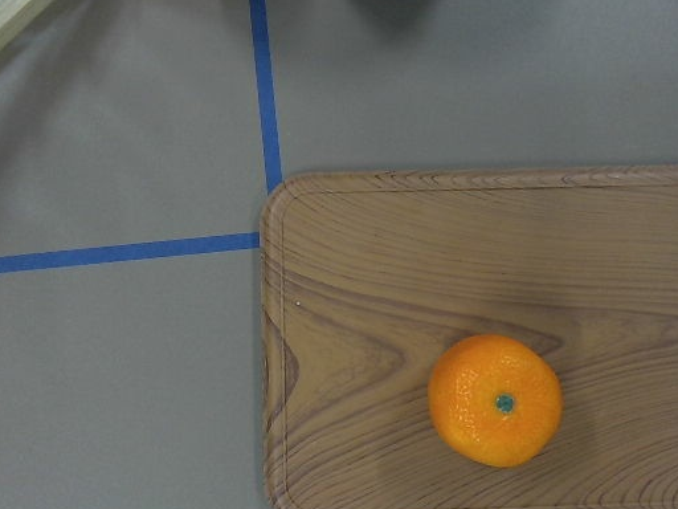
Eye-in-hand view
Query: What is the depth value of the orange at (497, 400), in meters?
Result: 0.324 meters
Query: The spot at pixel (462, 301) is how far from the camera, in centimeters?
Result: 37.9 centimeters
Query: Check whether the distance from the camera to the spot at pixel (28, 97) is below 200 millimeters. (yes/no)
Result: No
